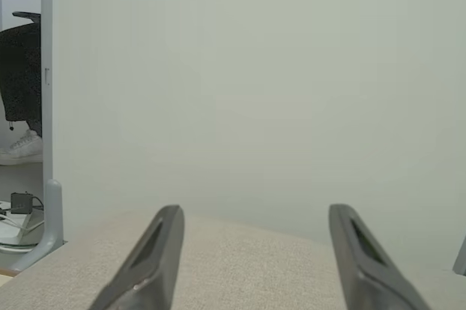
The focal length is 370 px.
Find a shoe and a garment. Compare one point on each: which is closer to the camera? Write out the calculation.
Shoe: pixel (25, 151), depth ≈ 160.0 cm
Garment: pixel (15, 43), depth ≈ 131.8 cm
Comparison: 131.8 < 160.0
Closer to the camera: garment
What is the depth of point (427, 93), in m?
0.70
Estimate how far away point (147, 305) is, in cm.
7.3
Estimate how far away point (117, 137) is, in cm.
81.1
